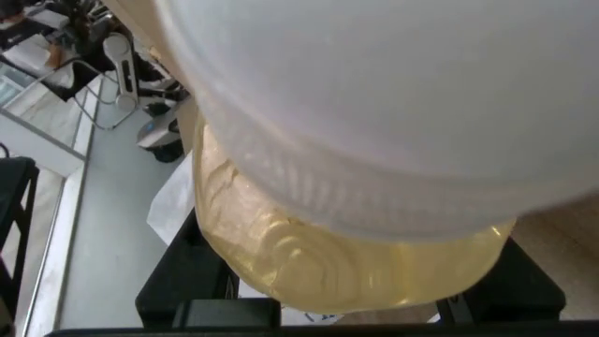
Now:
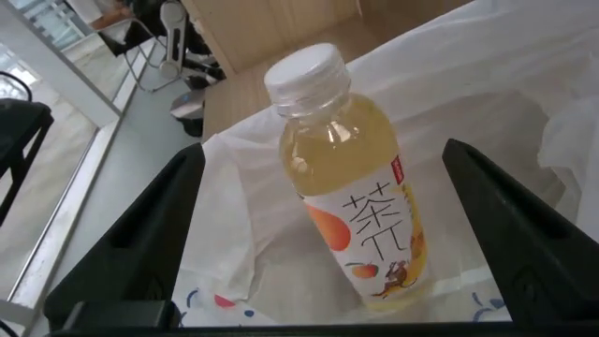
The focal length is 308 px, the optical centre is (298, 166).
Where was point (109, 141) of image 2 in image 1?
[80, 188]
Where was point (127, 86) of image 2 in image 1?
[84, 129]
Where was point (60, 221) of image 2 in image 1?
[48, 280]
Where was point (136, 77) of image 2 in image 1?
[91, 117]
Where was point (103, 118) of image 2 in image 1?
[67, 166]
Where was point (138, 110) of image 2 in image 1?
[101, 151]
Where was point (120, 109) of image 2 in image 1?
[82, 154]
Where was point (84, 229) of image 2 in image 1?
[77, 281]
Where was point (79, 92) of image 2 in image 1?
[34, 146]
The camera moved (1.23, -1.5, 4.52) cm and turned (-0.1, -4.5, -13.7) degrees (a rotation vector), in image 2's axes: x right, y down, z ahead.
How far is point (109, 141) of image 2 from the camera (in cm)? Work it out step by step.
In image 1: (80, 188)
Lens distortion: small
With the camera's turn undone = (80, 188) rotated by (0.1, 4.5, 13.7) degrees = (115, 140)
Parallax in x = 115 - 109 = 6 px, too small to triangulate
Depth by eye ≈ 232.2 cm
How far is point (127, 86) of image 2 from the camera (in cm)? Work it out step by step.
In image 1: (84, 129)
Lens distortion: small
With the camera's turn undone = (84, 129) rotated by (0.1, 4.5, 13.7) degrees = (132, 86)
Parallax in x = 132 - 127 = 5 px, too small to triangulate
Depth by eye ≈ 274.3 cm
